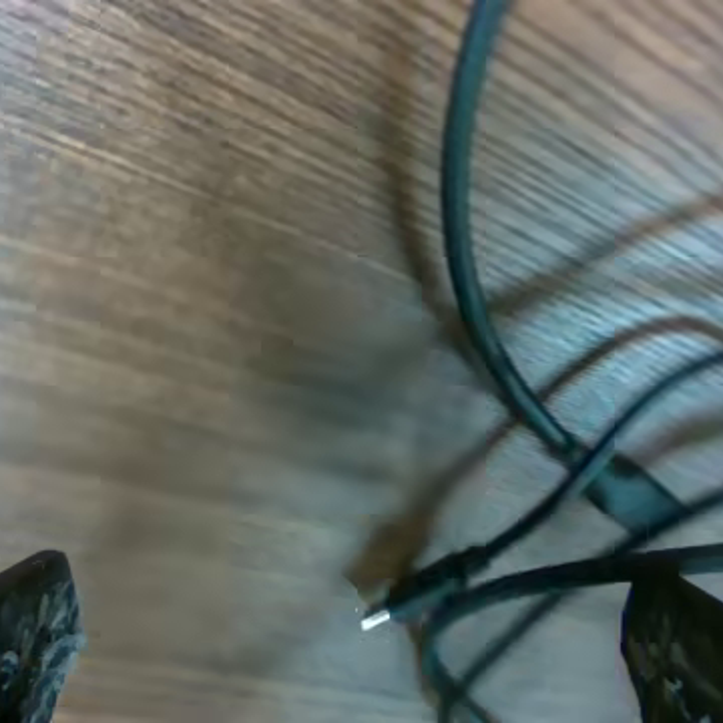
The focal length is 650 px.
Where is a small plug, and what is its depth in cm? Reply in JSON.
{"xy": [418, 593], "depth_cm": 13.8}
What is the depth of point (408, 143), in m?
0.096
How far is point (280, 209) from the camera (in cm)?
9.5
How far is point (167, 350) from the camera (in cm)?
9.9
